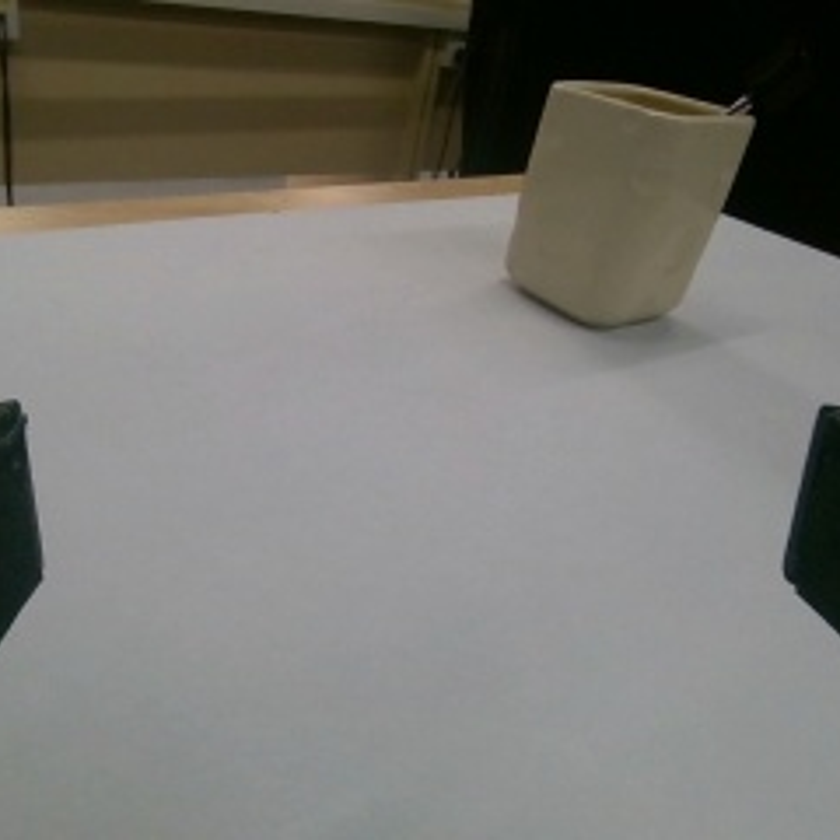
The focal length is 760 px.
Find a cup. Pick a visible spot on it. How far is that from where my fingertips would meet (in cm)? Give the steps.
Where the fingertips would meet: pixel (401, 463), depth ≈ 11.2 cm
Cup: pixel (638, 148), depth ≈ 34.4 cm
Forward = object depth − fingertip depth = 34.4 − 11.2 = 23.2 cm
Right of the fingertips ≈ 13.1 cm
Down from the fingertips ≈ -13.0 cm
Straight-line distance = √(forward² + right² + down²) = √(23.2² + 13.1² + (-13.0)²) = 29.6 cm
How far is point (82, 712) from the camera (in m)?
0.173
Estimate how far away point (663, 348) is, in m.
0.385
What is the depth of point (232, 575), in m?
0.214
